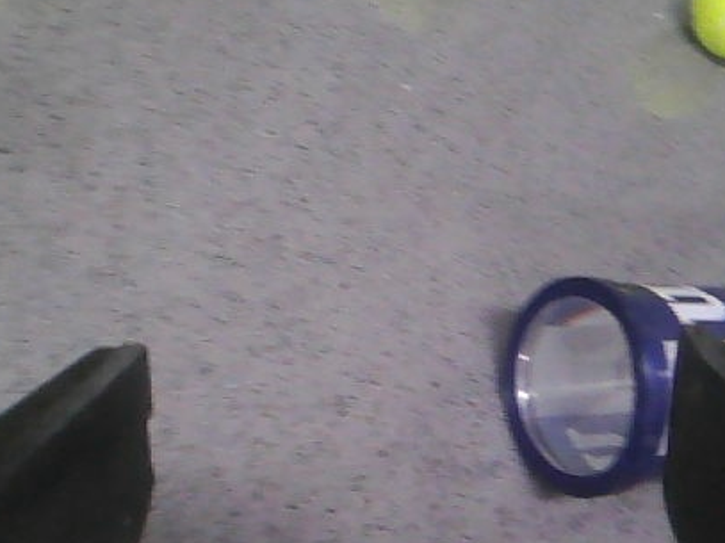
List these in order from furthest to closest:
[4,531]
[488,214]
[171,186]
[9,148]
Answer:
1. [488,214]
2. [171,186]
3. [9,148]
4. [4,531]

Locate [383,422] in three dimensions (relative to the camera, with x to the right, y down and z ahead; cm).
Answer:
(0.8, 5.4, 32.0)

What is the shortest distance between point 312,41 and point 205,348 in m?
0.173

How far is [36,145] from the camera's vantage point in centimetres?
31.7

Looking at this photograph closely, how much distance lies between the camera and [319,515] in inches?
11.52

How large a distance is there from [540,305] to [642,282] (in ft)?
0.371

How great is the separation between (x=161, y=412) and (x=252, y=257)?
7.1cm

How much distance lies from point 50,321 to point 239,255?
0.072 metres

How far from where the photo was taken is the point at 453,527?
311 mm

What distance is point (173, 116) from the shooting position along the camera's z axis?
0.350 meters

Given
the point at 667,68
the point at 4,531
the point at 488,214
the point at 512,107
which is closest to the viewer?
the point at 4,531

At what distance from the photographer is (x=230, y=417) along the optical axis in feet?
0.971

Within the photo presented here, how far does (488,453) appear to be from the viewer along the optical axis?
13.10 inches

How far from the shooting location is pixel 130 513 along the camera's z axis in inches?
4.01

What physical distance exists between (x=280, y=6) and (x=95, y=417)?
1.154 feet

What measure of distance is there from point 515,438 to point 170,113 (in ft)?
0.611

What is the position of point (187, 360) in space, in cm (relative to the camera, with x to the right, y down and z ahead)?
(-5.8, 2.9, 30.0)

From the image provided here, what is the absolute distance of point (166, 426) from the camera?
0.285 metres

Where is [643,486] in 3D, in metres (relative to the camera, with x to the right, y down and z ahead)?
(0.114, 0.086, 0.357)

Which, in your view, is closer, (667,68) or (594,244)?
(594,244)

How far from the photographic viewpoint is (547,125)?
0.457 metres

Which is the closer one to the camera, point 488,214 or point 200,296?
point 200,296

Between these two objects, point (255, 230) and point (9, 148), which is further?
point (255, 230)
